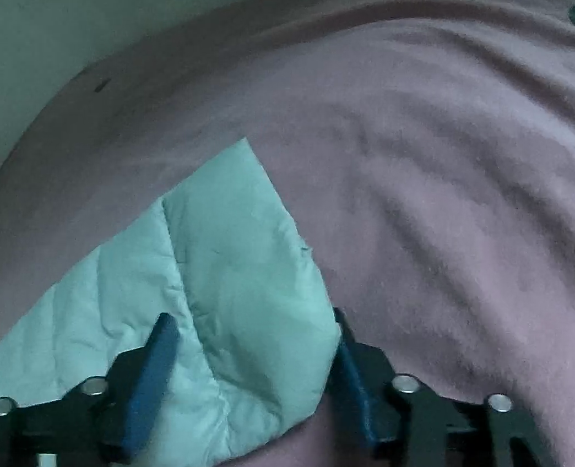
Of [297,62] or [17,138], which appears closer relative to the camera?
[297,62]

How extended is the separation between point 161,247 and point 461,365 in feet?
0.463

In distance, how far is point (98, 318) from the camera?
6.09 inches

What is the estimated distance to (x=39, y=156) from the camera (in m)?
0.423

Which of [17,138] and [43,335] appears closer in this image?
[43,335]

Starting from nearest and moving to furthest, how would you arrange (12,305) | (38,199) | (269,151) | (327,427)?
1. (327,427)
2. (269,151)
3. (12,305)
4. (38,199)

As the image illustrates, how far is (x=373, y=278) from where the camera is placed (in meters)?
0.132

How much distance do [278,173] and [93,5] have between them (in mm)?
571

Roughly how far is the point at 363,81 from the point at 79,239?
0.807 ft

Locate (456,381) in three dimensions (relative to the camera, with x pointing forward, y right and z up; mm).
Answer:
(99, 60, -50)

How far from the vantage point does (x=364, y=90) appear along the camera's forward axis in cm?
18.4

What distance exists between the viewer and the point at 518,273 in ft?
0.346

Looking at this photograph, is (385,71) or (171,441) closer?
(171,441)

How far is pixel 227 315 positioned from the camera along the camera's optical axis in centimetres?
12.8

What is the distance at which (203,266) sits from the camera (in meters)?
0.144

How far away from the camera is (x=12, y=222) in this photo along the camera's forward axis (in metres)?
0.352

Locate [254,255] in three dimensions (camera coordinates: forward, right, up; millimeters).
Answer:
(136, -13, -9)

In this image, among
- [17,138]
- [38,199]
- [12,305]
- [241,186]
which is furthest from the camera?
[17,138]

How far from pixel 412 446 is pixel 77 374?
0.527 feet

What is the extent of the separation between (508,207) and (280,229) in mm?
97

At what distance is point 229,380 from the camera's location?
0.397ft

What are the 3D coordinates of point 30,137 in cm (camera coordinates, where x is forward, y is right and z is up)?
(53.8, -53.2, 20.4)

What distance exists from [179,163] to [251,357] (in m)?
0.160
